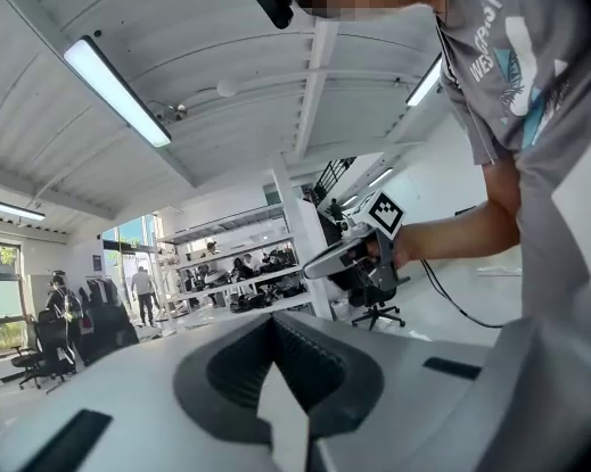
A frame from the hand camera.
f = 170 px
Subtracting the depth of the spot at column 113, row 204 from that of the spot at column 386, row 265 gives -176.0 centimeters.
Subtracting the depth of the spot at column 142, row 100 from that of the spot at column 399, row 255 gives -68.6 centimeters.
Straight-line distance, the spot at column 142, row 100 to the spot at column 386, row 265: 224.1 centimeters.
